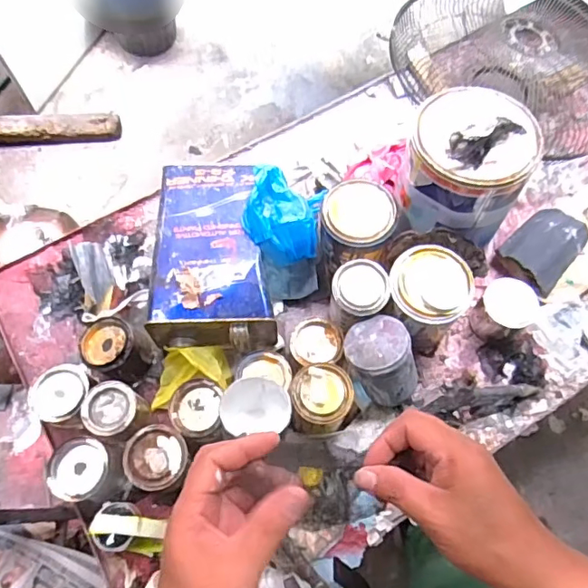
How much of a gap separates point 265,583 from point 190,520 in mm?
398

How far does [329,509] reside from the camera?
0.664m

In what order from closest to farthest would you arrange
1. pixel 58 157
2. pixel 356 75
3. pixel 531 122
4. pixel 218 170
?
pixel 531 122 → pixel 218 170 → pixel 58 157 → pixel 356 75

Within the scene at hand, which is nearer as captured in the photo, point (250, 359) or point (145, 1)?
point (250, 359)

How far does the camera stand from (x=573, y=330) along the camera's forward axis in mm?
753

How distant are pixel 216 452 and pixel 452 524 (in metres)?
0.154

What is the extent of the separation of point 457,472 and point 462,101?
1.627 feet

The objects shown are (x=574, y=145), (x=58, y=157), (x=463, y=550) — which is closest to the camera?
(x=463, y=550)

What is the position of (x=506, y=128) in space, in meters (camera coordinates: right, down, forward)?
(0.266, -0.207, 0.644)

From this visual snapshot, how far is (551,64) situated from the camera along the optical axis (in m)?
0.941

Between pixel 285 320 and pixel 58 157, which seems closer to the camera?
pixel 285 320

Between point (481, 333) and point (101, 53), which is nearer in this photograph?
point (481, 333)

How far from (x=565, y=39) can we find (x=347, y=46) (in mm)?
1164

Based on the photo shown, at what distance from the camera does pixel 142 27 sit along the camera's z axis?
1.898 meters

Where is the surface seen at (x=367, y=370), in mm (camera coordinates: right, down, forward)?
(86, 89, 616)

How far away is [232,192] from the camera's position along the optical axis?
73.3 centimetres

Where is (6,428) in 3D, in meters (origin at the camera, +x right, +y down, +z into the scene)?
(-0.761, 0.355, 1.418)

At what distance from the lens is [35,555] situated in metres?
1.055

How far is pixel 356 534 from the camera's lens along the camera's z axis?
2.144 feet

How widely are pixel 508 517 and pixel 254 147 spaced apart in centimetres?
72.2

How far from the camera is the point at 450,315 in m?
0.655

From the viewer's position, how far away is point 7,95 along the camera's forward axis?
1.861 meters

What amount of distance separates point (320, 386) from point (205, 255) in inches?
9.11
